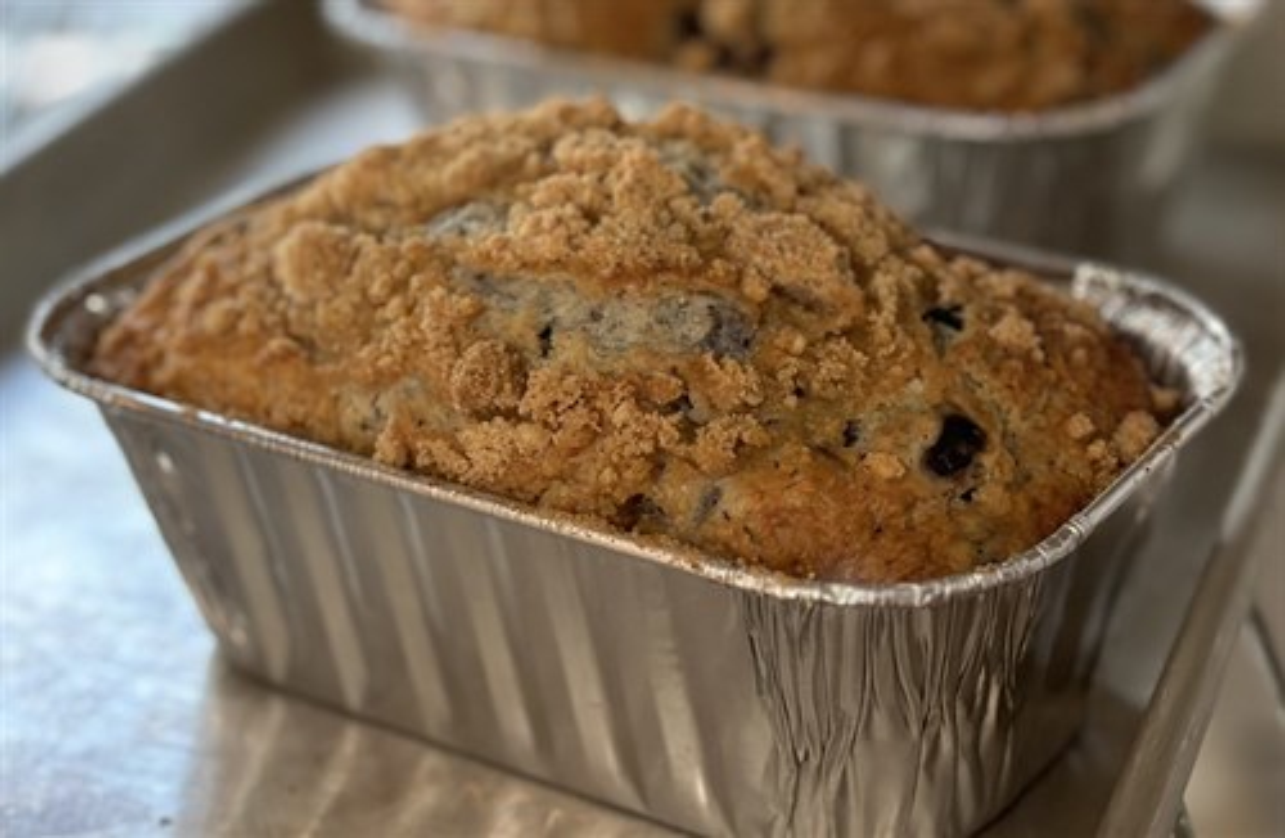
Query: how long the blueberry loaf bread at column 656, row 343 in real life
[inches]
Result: 6.9
